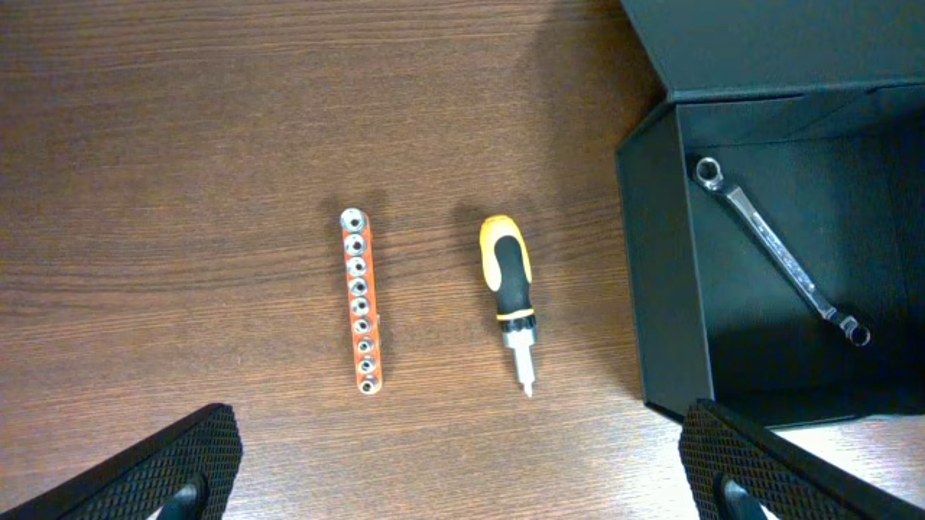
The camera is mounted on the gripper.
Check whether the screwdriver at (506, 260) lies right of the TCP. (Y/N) Y
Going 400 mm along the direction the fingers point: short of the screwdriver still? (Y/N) N
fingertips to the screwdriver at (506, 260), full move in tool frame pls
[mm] right: 27, down: 57, forward: 194
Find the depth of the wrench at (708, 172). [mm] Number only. 331
